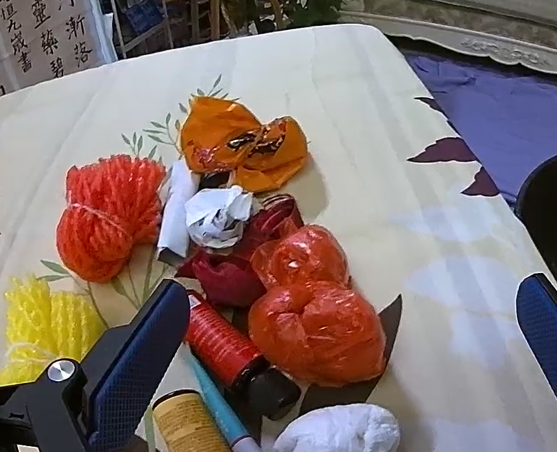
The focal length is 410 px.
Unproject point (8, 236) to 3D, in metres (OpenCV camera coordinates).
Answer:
(-0.207, 0.016, 0.261)

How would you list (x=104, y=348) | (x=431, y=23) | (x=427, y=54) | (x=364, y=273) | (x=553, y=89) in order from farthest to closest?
(x=427, y=54)
(x=431, y=23)
(x=553, y=89)
(x=364, y=273)
(x=104, y=348)

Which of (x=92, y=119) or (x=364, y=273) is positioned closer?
(x=364, y=273)

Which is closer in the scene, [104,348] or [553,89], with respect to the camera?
[104,348]

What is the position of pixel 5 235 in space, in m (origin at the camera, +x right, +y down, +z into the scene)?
(-0.211, 0.015, 0.262)

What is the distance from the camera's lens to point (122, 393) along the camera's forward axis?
0.08 m

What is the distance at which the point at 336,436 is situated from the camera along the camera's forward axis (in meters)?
0.12

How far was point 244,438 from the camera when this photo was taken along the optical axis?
0.14 metres

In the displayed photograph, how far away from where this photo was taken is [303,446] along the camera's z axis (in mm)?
121

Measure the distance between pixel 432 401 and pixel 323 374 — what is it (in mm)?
51

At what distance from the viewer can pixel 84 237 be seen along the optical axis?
7.79 inches

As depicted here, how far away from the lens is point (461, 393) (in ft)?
0.51

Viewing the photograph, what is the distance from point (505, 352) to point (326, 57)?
31.5 cm

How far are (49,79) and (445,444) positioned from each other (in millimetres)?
1263

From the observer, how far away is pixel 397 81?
32.4 centimetres

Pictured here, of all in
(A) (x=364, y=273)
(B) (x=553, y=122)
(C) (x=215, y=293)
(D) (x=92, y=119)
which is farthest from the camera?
(B) (x=553, y=122)

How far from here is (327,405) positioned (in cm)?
16.3

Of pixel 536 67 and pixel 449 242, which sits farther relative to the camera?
pixel 536 67

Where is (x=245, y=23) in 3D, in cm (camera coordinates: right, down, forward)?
(-14.7, -76.2, 141.8)

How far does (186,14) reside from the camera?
153.9cm

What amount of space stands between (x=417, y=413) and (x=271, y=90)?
282 millimetres

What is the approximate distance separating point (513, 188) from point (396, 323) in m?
1.04

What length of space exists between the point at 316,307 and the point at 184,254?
84 millimetres
